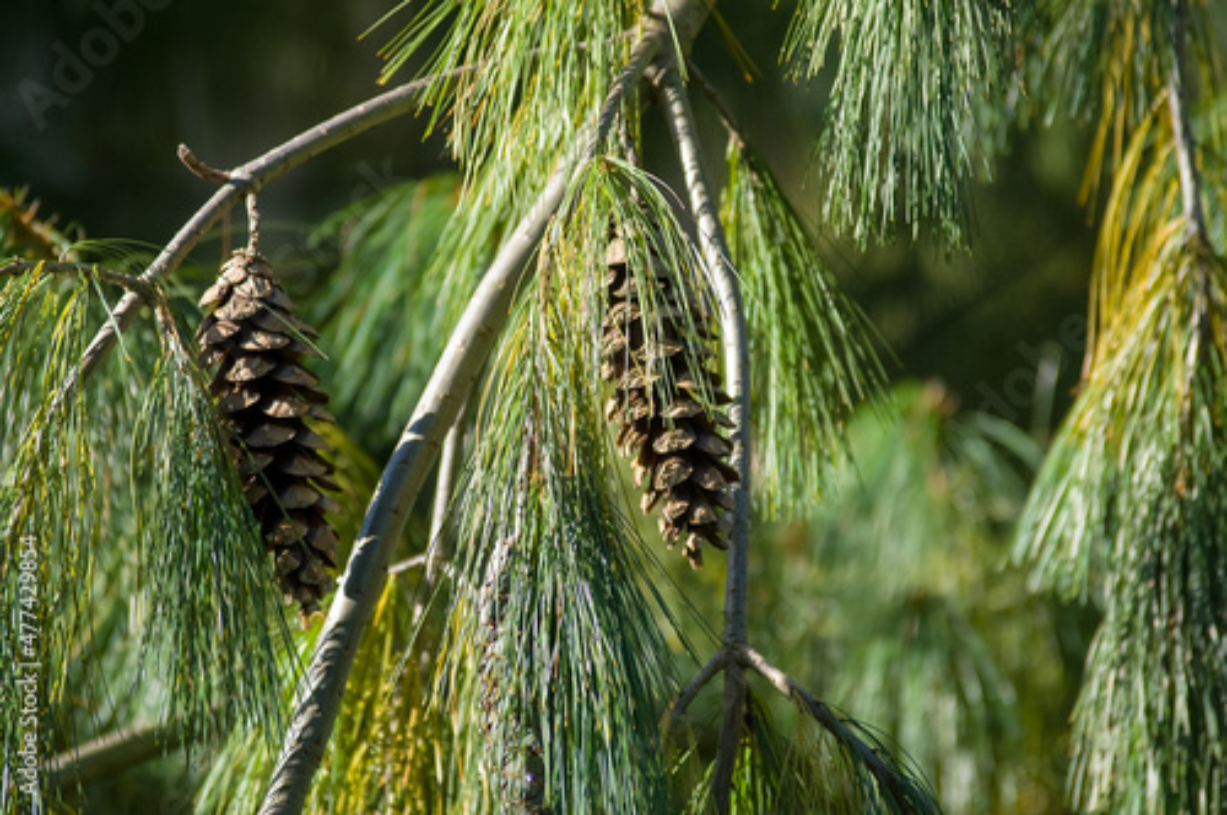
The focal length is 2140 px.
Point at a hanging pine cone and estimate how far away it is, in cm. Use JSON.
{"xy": [271, 418], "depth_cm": 86.3}
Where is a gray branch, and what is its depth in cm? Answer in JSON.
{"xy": [114, 754], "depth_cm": 125.9}
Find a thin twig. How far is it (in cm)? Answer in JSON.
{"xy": [241, 187], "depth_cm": 84.3}
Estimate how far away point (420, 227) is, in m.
1.550
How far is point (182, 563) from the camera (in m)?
0.804
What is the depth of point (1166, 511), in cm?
110.9
